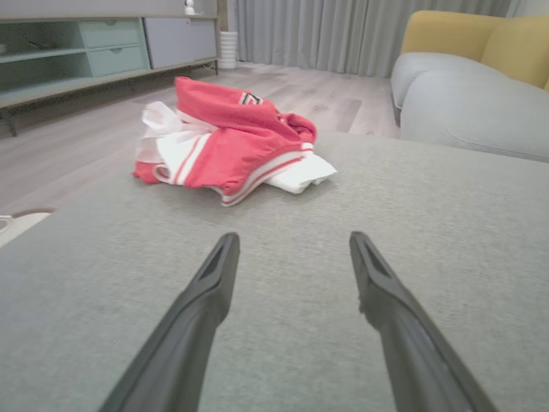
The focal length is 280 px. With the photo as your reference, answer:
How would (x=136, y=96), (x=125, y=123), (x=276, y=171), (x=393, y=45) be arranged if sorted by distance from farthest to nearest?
(x=393, y=45) > (x=136, y=96) > (x=125, y=123) > (x=276, y=171)

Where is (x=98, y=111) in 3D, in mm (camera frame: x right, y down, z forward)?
(-1046, -559, 1725)

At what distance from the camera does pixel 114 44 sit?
1.765 meters

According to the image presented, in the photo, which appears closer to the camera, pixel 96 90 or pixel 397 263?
pixel 397 263

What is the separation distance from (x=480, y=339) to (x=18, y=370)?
9.99 inches

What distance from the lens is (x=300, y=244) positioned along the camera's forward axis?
20.9cm

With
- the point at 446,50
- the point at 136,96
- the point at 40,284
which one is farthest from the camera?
the point at 446,50

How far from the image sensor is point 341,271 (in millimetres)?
187

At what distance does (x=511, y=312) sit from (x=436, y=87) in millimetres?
1042

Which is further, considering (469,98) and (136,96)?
(136,96)

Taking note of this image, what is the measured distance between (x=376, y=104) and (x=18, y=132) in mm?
2233

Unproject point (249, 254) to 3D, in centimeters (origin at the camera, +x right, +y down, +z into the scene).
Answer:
(-1.8, 3.5, 20.3)

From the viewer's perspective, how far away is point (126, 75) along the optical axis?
187.1 cm

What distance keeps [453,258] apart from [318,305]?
108mm

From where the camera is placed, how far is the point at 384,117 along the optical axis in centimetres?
187.9

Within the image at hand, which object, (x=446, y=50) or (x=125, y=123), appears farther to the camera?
(x=446, y=50)

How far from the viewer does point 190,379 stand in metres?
0.064

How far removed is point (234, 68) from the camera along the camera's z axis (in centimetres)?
321.5

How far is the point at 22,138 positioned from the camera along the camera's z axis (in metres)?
1.365

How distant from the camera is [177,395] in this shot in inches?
2.23

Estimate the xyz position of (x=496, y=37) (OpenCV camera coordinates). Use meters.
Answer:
(1.628, -1.243, 1.931)

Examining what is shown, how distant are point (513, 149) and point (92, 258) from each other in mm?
699

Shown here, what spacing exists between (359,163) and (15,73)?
6.596ft
